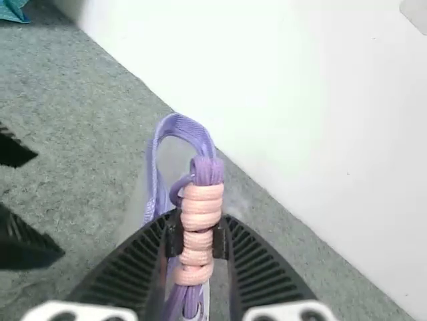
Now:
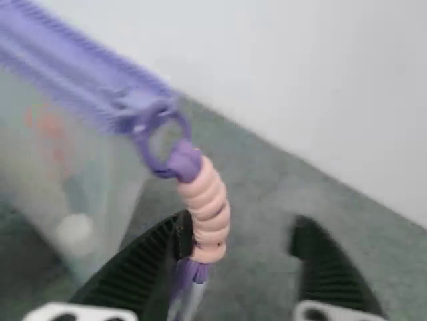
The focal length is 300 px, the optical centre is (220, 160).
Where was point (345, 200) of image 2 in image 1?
[340, 271]
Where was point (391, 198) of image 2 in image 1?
[382, 279]
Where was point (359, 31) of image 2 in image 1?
[369, 137]
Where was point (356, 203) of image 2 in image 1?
[349, 276]
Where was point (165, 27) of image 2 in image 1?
[221, 102]
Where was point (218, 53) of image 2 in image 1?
[257, 128]
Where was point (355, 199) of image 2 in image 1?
[350, 272]
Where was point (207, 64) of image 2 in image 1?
[246, 135]
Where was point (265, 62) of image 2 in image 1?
[292, 143]
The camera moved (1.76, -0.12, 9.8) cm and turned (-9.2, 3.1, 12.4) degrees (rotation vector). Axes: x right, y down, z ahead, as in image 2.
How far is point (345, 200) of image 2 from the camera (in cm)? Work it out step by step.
Match in image 1: (340, 271)
Lens distortion: small
Corrected for the turn = (340, 271) rotated by (9.2, -3.1, -12.4) degrees = (332, 193)
Disparity in x = 332 - 345 = -13 px
Pixels from centre = 332 - 220 = 112 px
Depth = (focal length * move right - pixels from centre * move ahead) / disparity = (300 * 1.76 - 112 * 9.8) / (-13) = (528 - 1097.6) / (-13) = -569.6 / (-13) = 43.8 cm
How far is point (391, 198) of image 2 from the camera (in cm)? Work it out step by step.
Match in image 1: (382, 279)
Lens distortion: small
Corrected for the turn = (382, 279) rotated by (9.2, -3.1, -12.4) degrees = (371, 191)
Disparity in x = 371 - 391 = -20 px
Pixels from centre = 371 - 220 = 151 px
Depth = (focal length * move right - pixels from centre * move ahead) / disparity = (300 * 1.76 - 151 * 9.8) / (-20) = (528 - 1479.8) / (-20) = -951.8 / (-20) = 47.6 cm
